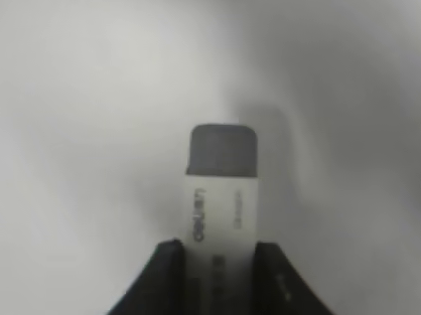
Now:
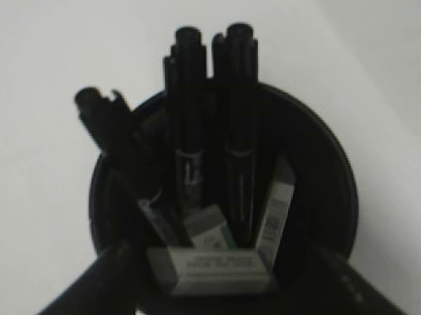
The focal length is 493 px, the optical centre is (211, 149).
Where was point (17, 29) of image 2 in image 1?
out of view
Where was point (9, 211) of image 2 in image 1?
out of view
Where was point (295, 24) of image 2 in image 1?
out of view
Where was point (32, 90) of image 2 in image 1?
out of view
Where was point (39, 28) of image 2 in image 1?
out of view
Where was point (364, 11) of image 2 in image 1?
out of view
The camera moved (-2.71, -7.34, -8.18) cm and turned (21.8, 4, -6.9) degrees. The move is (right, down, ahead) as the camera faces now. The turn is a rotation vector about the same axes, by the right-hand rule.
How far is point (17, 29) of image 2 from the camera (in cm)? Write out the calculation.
Same point in image 1: out of view, so can't triangulate
Depth by eye: about 30.2 cm
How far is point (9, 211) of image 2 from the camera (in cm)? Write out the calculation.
Same point in image 1: out of view, so can't triangulate
Depth by eye: about 26.8 cm
